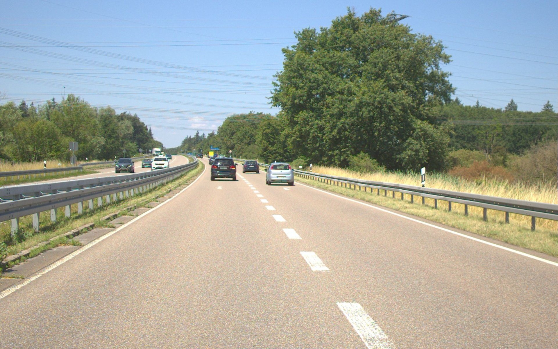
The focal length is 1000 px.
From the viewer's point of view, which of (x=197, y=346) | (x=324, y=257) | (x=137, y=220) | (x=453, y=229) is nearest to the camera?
(x=197, y=346)

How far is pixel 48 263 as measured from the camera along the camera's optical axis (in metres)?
14.7

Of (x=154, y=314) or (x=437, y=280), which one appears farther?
(x=437, y=280)

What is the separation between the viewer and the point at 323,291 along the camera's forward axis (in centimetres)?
1172

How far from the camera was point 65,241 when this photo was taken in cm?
1753

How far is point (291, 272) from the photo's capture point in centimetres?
1368

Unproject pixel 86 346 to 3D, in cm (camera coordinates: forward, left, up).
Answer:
(823, 158, -144)

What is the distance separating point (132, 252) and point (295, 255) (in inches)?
107

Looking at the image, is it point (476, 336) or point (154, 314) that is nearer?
point (476, 336)

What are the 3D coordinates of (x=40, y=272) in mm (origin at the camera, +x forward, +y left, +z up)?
(13519, 3212, -1375)

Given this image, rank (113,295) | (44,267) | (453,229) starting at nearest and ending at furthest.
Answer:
(113,295), (44,267), (453,229)

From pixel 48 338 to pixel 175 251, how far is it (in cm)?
818

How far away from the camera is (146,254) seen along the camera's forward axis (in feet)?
52.4

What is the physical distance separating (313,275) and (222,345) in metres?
5.09

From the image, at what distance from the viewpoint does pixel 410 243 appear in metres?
18.8

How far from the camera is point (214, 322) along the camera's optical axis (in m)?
9.47

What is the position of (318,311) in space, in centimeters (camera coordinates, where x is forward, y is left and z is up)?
(1020, -42, -143)

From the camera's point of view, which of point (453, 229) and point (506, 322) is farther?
point (453, 229)

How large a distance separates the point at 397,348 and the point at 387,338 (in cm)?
38

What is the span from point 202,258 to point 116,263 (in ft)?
4.77

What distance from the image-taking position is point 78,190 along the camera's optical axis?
81.7 ft

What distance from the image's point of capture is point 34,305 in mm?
10419

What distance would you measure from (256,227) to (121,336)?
14375mm
